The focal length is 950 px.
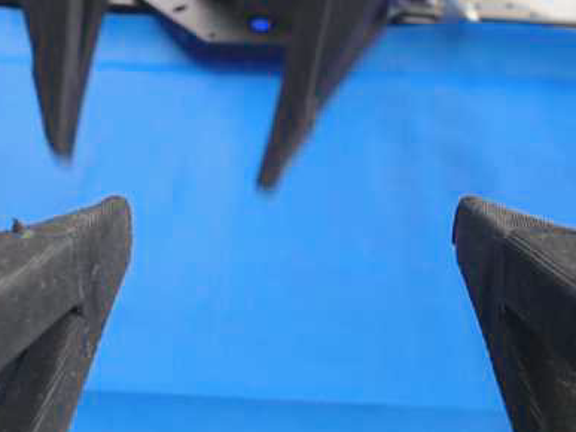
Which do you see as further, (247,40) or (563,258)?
(247,40)

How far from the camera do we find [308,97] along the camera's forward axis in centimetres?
24.4

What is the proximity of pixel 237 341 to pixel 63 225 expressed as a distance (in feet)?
1.159

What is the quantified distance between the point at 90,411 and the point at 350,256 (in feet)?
0.554

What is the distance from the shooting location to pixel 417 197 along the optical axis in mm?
575

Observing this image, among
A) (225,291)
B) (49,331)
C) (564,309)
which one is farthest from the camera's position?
(225,291)

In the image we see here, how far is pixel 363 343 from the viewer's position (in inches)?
19.53

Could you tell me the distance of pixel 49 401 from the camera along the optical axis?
13.4 centimetres

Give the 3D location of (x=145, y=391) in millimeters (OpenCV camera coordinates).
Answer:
(-70, 86, 466)

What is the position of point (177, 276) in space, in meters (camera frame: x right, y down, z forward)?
(-0.060, 0.033, 0.518)

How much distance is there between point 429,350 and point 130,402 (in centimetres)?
15.5

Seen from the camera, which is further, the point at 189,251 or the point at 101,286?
the point at 189,251

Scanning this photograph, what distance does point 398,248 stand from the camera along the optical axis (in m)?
0.544

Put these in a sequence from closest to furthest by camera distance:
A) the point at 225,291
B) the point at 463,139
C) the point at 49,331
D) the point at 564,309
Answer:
the point at 564,309, the point at 49,331, the point at 225,291, the point at 463,139

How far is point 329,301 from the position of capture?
0.513m

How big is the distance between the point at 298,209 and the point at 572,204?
6.63 inches

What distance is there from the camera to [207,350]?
485mm

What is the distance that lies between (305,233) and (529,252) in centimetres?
42.2

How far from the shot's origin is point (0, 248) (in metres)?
0.129

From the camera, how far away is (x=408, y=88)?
649 millimetres

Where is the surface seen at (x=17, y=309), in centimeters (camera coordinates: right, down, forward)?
(-3.3, 1.1, 11.7)

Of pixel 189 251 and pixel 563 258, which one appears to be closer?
pixel 563 258

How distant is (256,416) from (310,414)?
0.026 meters
